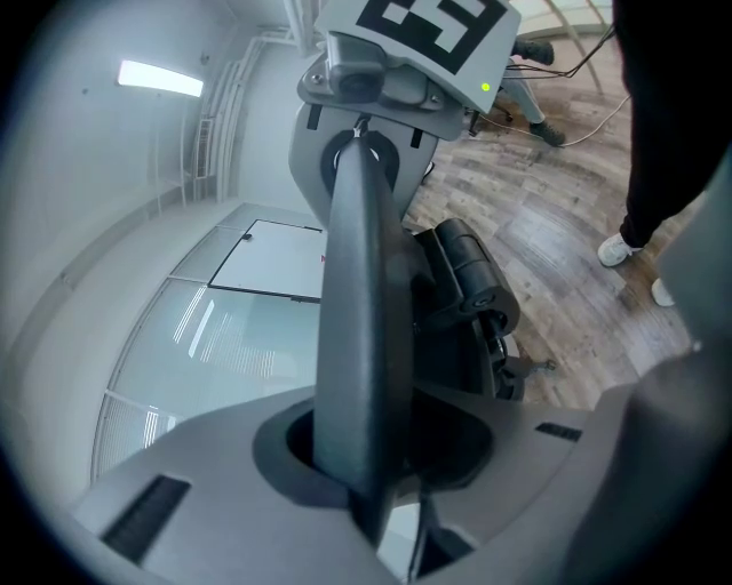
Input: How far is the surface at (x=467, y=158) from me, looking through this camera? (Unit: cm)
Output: Somewhere near 109.3 cm.
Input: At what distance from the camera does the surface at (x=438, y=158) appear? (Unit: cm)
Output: The surface at (x=438, y=158) sits about 141.3 cm away.
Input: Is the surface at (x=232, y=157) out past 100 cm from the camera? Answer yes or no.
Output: yes
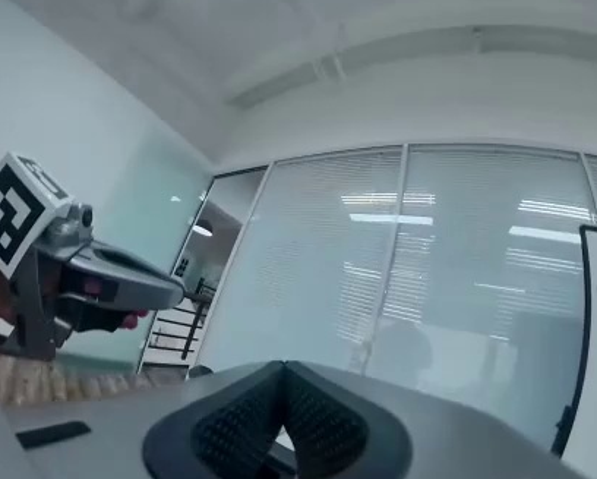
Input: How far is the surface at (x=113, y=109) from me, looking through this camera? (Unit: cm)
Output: Somewhere near 153.1 cm.
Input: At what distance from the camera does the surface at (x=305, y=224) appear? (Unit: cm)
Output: The surface at (x=305, y=224) sits about 140.9 cm away.
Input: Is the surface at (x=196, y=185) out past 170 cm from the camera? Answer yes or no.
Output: yes
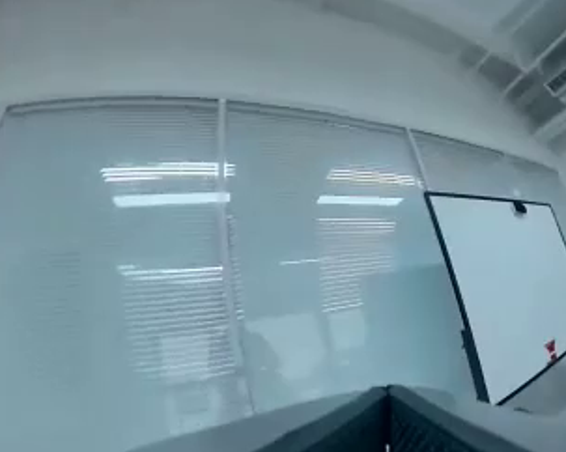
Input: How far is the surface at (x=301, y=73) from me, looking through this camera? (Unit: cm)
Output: Somewhere near 155.7 cm.
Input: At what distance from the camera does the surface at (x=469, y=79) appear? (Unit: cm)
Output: The surface at (x=469, y=79) sits about 211.2 cm away.
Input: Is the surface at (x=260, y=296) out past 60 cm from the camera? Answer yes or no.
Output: yes
